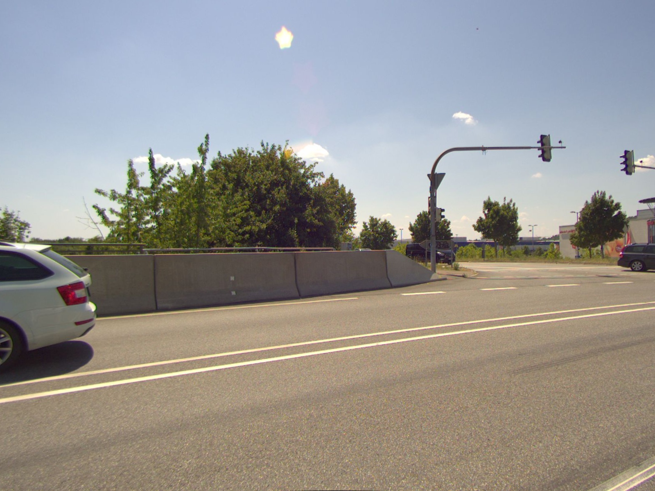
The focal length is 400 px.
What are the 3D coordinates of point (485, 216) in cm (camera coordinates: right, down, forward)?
(2100, -373, 5308)

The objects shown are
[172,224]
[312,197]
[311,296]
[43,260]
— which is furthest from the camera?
[312,197]

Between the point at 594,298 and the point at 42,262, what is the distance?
11105mm

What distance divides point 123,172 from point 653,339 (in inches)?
530

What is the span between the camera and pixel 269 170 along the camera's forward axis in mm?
20168

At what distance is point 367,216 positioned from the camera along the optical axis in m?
76.0

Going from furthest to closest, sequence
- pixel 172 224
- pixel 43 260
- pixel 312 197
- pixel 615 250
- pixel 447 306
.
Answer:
pixel 615 250 → pixel 312 197 → pixel 172 224 → pixel 447 306 → pixel 43 260

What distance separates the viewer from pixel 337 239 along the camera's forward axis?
2163 cm

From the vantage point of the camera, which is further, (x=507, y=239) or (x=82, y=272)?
(x=507, y=239)

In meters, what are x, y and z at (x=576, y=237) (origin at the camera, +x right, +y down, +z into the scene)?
(35.76, -1.13, 57.05)

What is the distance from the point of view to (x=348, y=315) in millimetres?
7687

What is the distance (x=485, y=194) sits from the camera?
55.0 m

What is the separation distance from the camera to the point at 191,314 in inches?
297

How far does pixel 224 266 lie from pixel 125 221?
4891 mm

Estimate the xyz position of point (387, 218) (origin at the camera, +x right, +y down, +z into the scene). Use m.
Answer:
(11.24, -4.97, 75.78)

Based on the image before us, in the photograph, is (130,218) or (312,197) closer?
(130,218)

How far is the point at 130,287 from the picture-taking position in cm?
550

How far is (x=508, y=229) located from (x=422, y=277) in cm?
5299

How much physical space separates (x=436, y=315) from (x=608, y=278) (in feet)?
35.6

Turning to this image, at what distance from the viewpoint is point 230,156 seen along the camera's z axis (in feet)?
67.2

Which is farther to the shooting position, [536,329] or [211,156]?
[211,156]

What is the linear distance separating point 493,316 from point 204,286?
6312mm

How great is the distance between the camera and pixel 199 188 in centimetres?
1386
